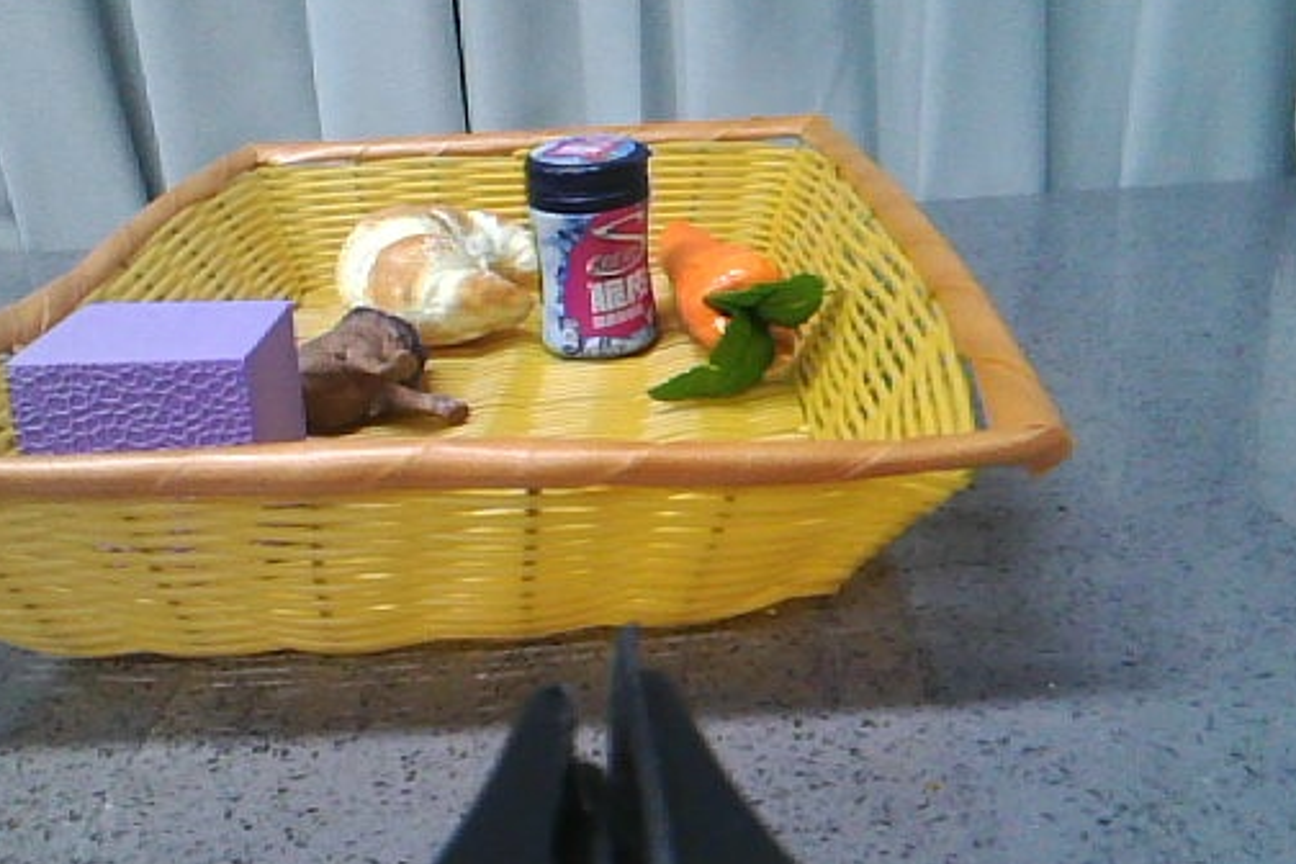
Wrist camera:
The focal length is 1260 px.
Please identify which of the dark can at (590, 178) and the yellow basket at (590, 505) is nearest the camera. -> yellow basket
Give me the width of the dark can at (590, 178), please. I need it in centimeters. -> 4.1
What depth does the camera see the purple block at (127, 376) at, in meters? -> 0.317
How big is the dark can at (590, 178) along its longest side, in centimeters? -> 8.5
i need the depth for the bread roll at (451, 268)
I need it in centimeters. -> 50.3
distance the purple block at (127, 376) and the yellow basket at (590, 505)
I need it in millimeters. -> 133
